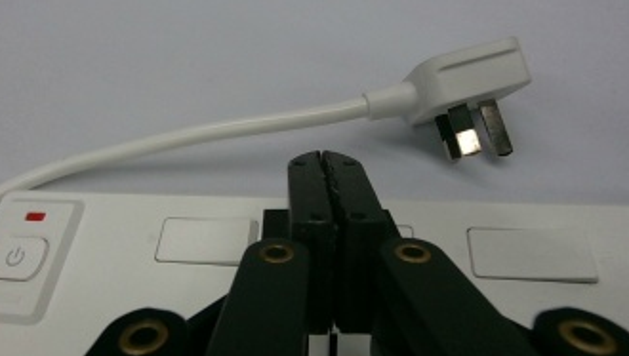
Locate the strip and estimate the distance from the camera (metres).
456,217, 0.119 m
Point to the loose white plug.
462,86
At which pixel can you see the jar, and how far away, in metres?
jar not visible
